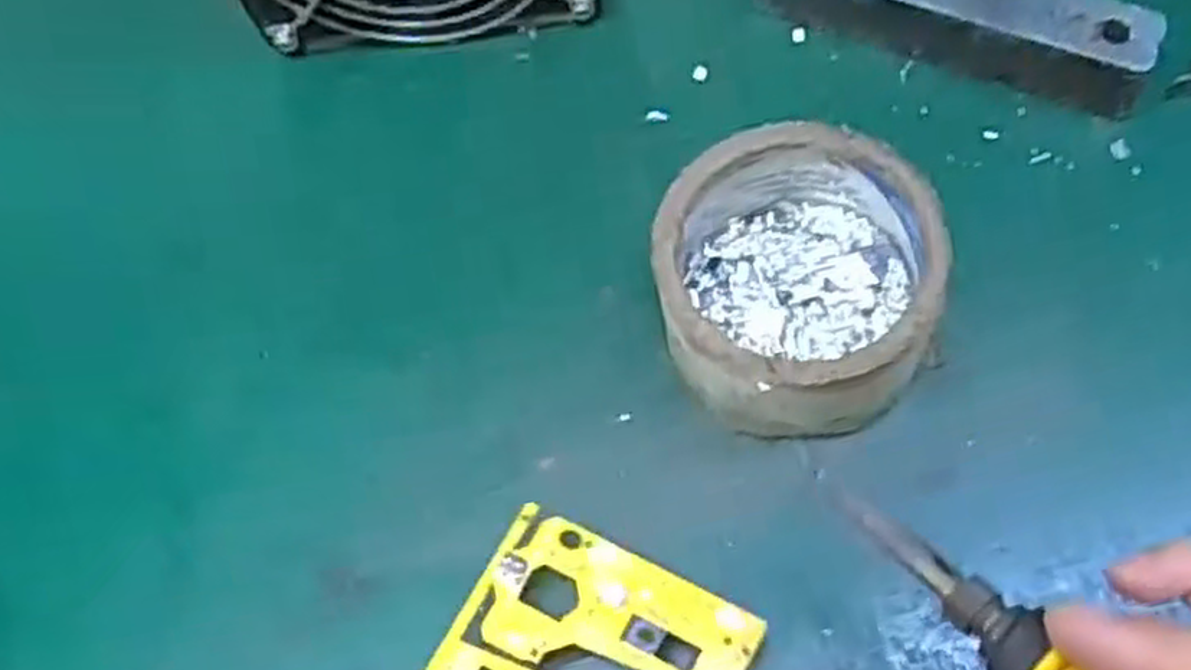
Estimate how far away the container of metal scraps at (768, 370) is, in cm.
32.9
